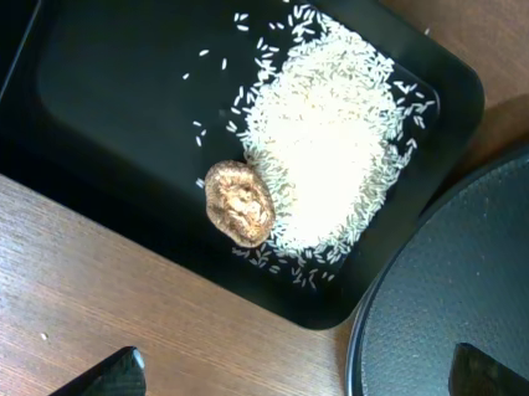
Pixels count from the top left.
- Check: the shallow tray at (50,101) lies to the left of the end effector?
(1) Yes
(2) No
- (1)
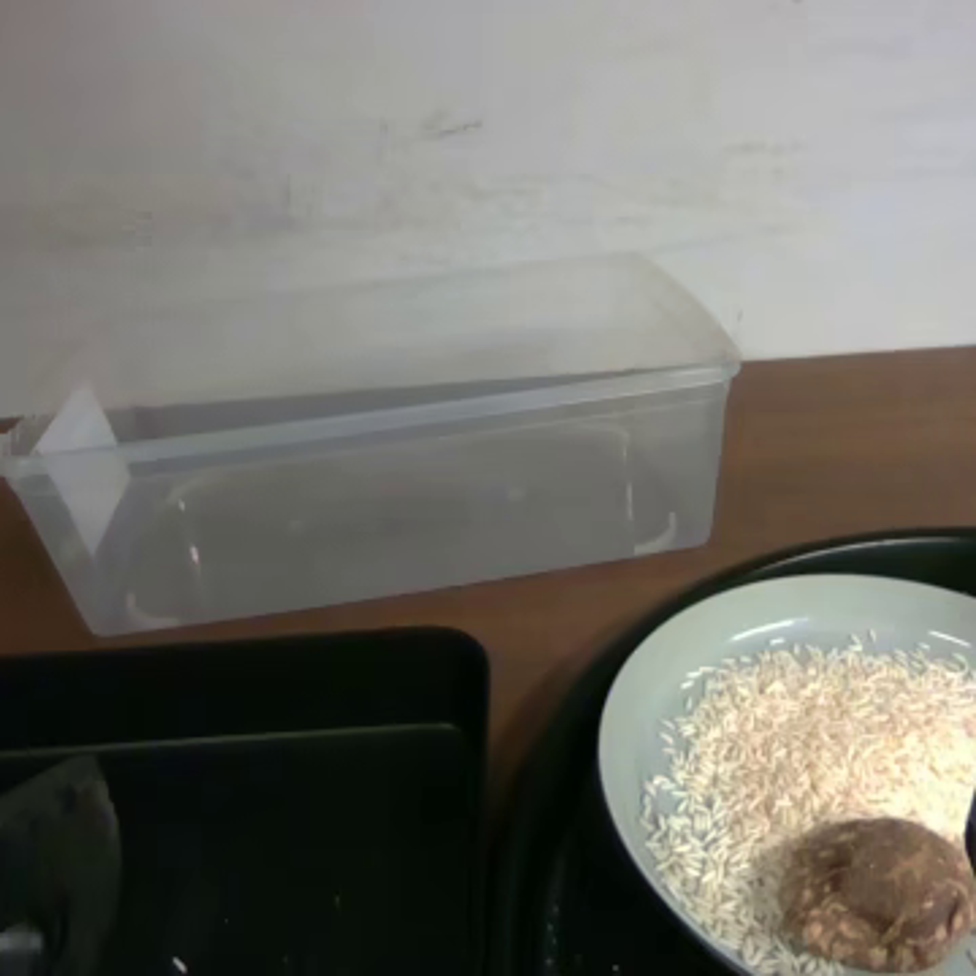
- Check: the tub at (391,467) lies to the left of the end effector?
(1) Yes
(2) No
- (1)
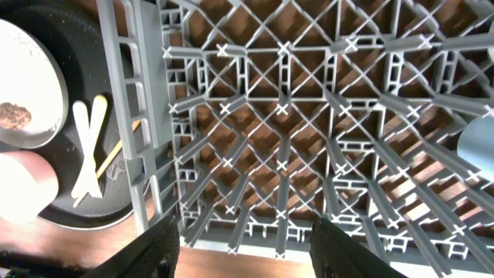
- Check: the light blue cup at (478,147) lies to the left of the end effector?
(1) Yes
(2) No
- (2)
